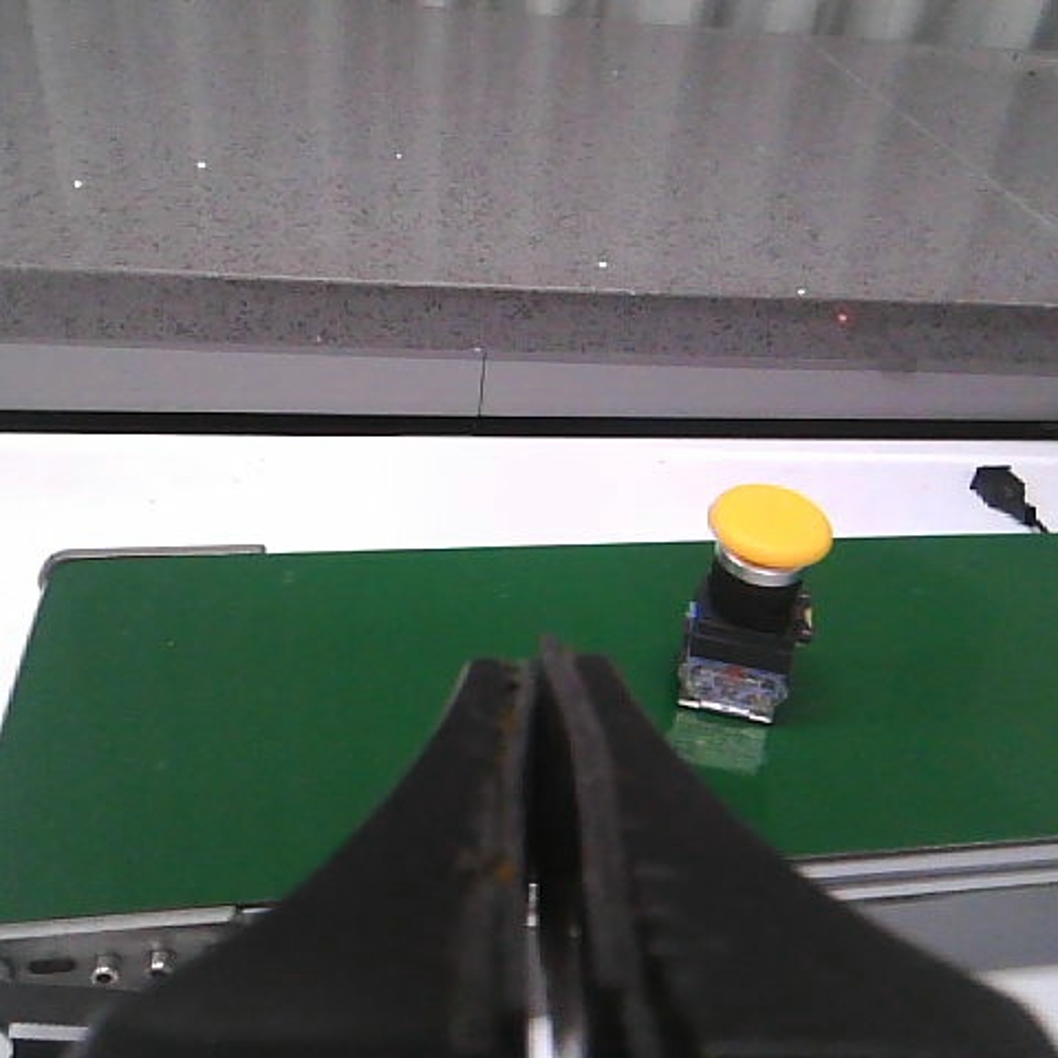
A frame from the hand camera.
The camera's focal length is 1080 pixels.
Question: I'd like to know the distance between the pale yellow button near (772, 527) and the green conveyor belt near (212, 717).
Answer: Approx. 18.6 cm.

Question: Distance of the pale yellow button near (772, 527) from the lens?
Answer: Approx. 32.6 cm.

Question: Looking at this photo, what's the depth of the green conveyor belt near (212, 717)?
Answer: Approx. 34.6 cm.

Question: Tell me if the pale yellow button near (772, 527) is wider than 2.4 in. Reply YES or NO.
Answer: NO.

